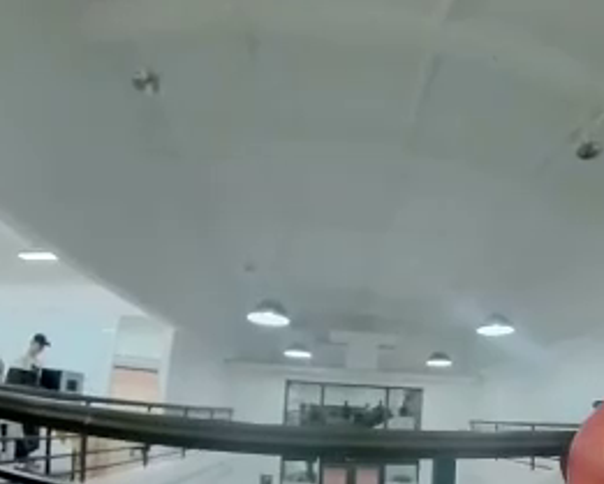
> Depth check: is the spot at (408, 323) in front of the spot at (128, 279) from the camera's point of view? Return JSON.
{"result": false}
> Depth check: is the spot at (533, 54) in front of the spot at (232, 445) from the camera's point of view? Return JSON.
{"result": false}
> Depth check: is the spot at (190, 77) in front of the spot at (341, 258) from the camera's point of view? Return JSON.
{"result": true}
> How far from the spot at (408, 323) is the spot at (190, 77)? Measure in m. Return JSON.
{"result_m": 4.85}
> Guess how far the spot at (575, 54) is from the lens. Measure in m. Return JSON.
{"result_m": 2.05}
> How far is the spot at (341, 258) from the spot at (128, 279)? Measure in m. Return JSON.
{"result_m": 2.89}
